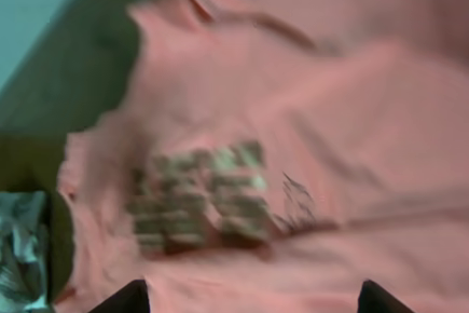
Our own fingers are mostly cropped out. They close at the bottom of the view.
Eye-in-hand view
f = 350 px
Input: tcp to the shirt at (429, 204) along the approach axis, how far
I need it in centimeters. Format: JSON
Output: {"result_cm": 10.1}
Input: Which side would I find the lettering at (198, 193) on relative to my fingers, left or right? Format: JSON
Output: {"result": "left"}
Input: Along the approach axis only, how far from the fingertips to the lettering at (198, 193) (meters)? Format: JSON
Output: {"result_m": 0.217}
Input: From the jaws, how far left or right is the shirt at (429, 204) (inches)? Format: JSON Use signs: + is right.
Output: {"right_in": 3.9}
